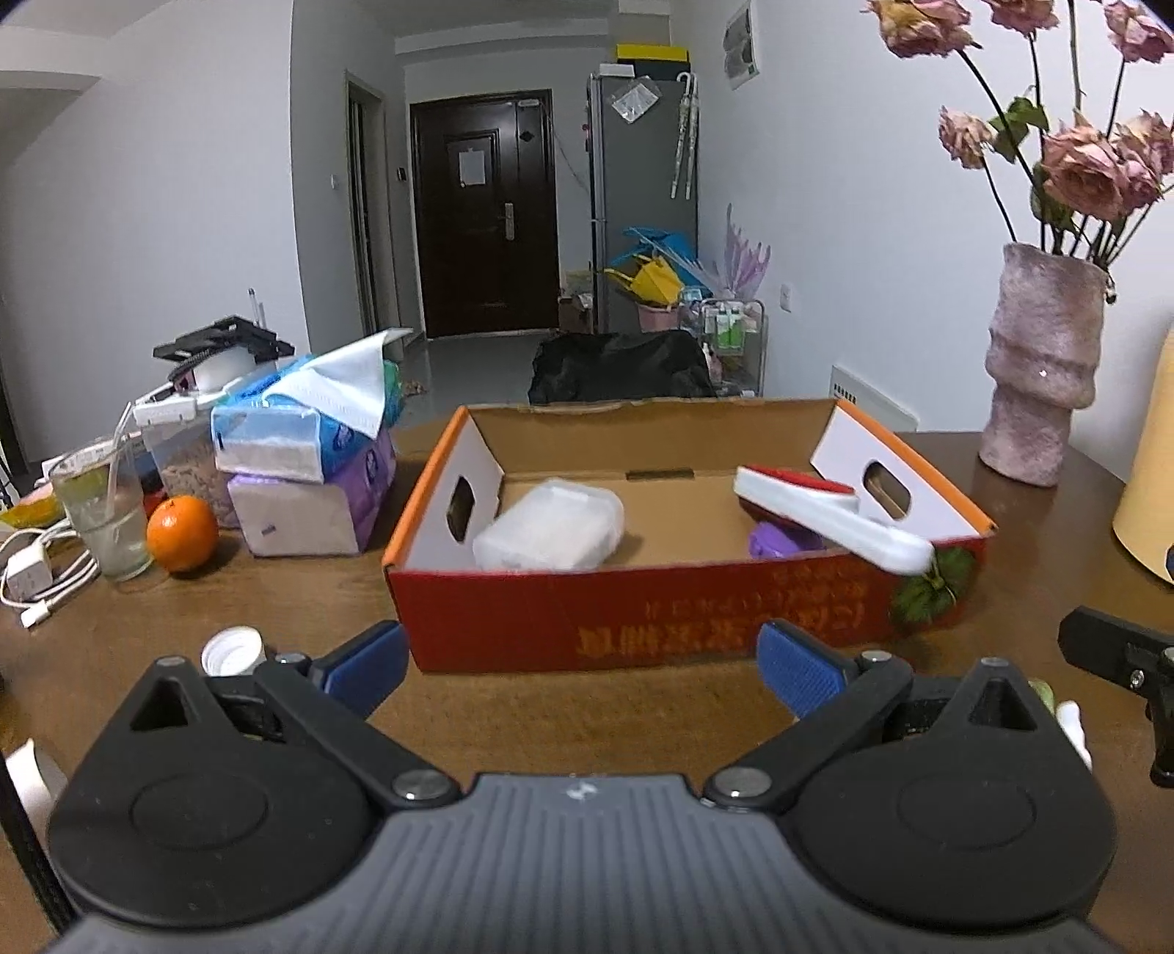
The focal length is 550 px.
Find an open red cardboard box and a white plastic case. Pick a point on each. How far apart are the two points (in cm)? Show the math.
Open red cardboard box: pixel (661, 624), depth ≈ 25.5 cm
White plastic case: pixel (551, 525), depth ≈ 32.7 cm
Offset in the image plane ≈ 7.1 cm
Depth offset = 32.7 - 25.5 = 7.2 cm
Total distance = √(offset in the image plane² + depth offset²) = √(7.1² + 7.2²) = 10.1 cm
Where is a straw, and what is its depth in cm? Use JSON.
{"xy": [114, 467], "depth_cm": 31.8}
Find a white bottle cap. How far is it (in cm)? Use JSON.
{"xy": [232, 652], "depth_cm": 25.7}
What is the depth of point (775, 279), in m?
1.740
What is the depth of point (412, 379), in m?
3.396
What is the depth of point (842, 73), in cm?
100.4
